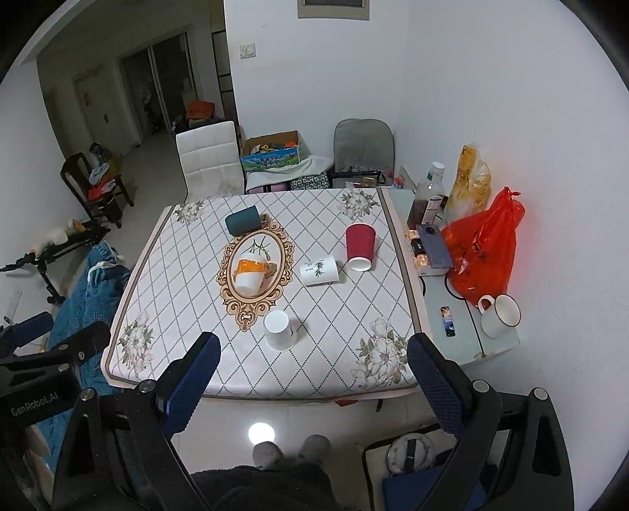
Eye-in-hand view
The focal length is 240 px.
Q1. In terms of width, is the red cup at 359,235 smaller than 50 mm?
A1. No

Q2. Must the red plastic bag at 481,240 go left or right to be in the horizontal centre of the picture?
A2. left

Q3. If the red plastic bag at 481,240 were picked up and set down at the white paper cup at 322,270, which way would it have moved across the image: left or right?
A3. left

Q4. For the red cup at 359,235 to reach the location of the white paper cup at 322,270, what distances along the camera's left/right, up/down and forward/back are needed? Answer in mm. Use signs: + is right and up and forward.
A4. [-103, -95, -51]

